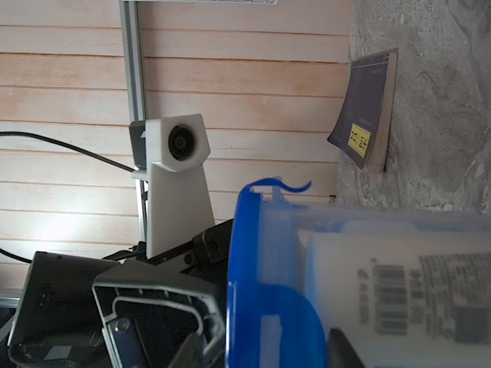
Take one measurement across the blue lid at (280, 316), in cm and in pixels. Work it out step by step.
Actual size: about 2.6 cm
Edges: (227, 315), (317, 317)
Size in the image = sqrt((317 - 227)^2 + (317 - 315)^2) = 90 px
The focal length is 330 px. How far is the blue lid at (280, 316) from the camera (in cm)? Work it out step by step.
Depth = focal length * actual size / size in the image = 330 * 2.6 / 90 = 9.5 cm
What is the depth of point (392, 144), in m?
0.36
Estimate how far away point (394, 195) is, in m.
0.35
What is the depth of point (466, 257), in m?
0.11
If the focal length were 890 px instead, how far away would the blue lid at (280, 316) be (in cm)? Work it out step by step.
Depth = focal length * actual size / size in the image = 890 * 2.6 / 90 = 25.7 cm
